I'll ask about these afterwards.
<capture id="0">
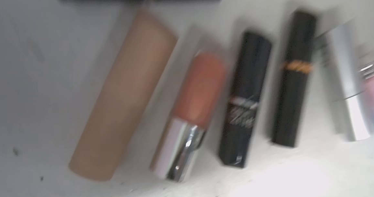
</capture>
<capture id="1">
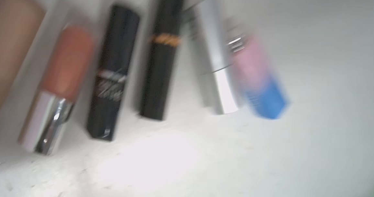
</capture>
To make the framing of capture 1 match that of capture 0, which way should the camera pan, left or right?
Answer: left
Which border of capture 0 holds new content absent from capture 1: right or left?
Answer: left
